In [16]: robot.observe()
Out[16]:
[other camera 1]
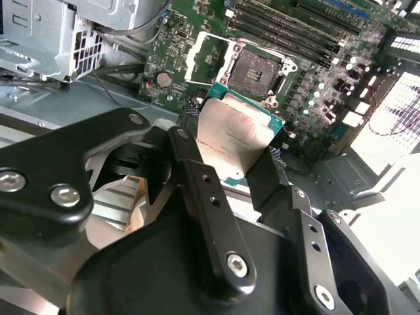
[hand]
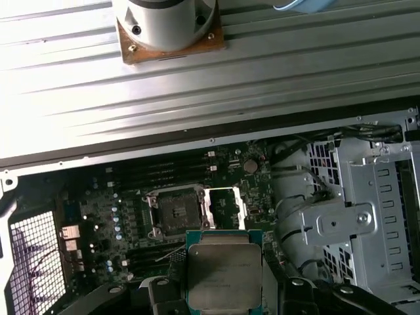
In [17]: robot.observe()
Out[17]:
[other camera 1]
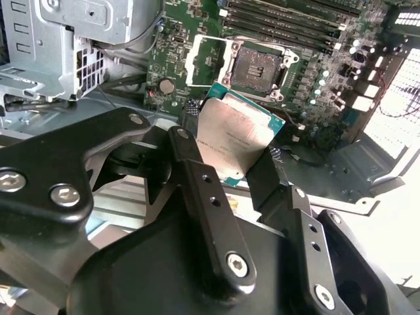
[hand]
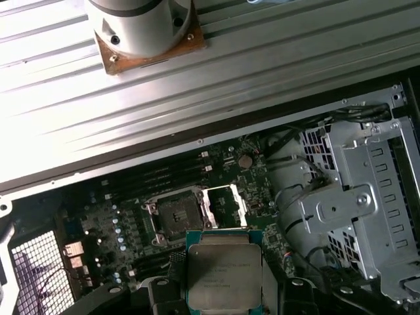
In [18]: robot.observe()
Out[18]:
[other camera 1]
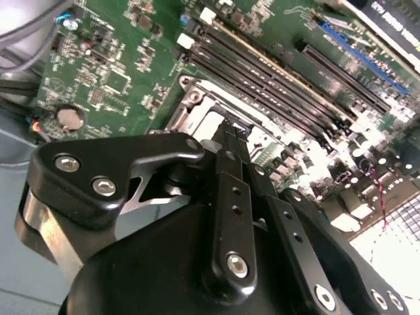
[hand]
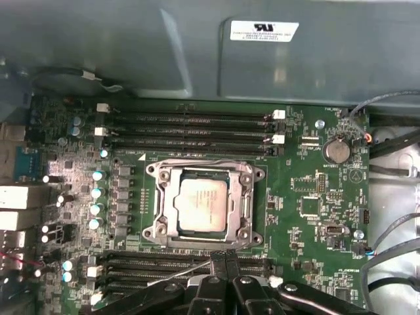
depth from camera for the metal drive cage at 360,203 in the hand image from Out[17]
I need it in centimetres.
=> 30.8
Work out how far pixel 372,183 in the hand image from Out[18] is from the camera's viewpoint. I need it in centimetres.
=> 23.9
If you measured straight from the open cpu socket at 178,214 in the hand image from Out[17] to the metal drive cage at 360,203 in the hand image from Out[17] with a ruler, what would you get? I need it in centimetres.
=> 24.0
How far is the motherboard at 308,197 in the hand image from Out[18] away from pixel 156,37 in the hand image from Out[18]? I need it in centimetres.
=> 17.4
